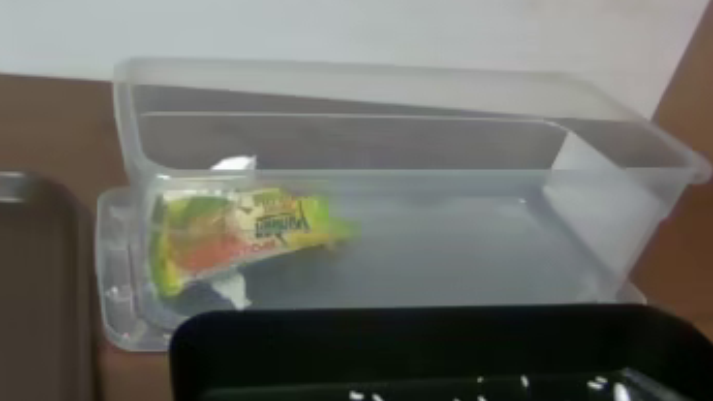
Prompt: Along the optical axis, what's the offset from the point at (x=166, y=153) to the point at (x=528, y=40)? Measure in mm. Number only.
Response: 280

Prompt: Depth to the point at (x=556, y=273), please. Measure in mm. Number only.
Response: 415

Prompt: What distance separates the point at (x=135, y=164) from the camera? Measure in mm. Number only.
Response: 289

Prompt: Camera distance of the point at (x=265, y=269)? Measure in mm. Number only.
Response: 356

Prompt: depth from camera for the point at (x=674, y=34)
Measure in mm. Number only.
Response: 703

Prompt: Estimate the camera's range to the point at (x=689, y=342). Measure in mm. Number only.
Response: 367

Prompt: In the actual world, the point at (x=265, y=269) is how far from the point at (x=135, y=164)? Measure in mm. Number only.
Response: 99

